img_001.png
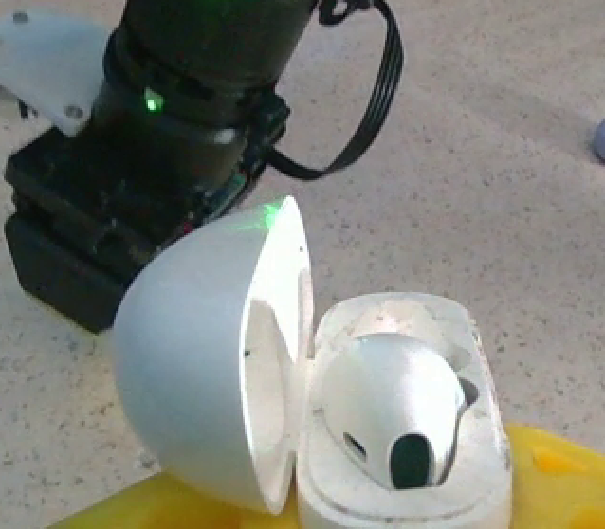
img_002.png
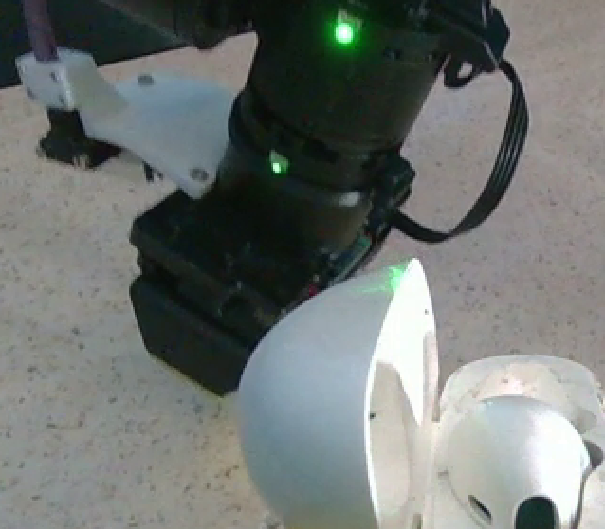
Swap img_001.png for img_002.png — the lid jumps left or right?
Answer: right
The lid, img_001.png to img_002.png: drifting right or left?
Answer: right
